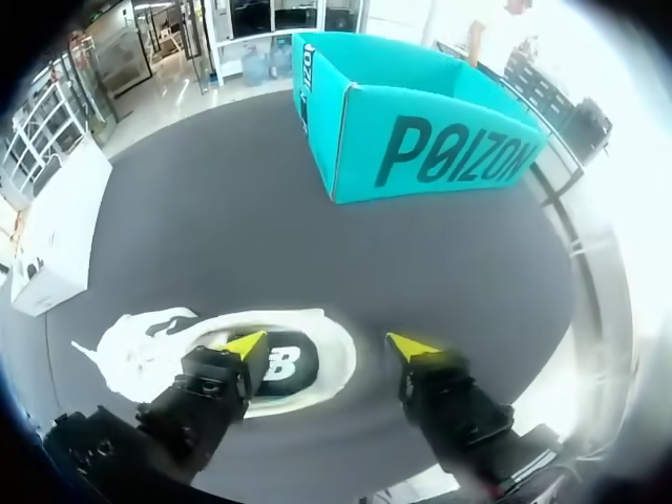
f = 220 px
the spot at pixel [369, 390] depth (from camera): 20 centimetres
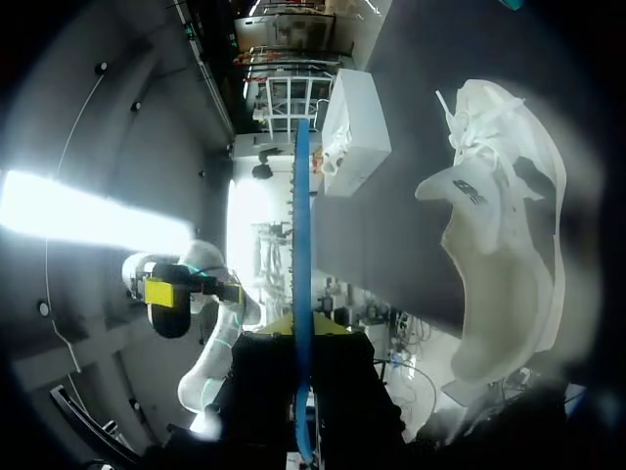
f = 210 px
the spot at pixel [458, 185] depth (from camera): 9 centimetres
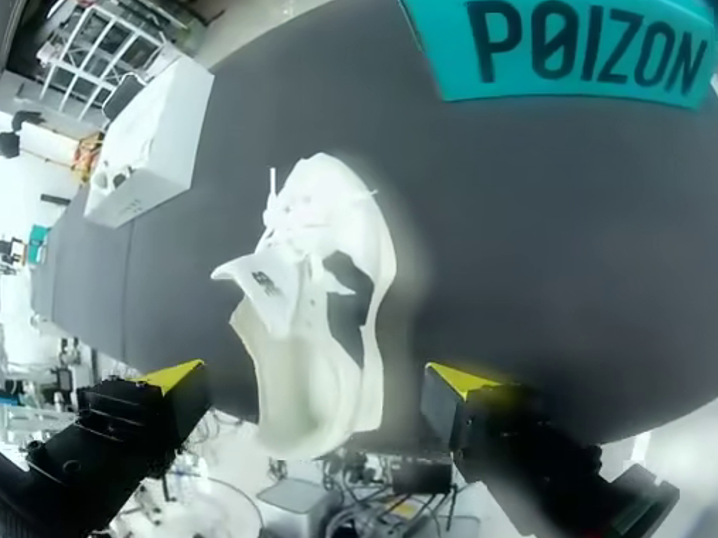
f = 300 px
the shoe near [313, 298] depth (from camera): 21 centimetres
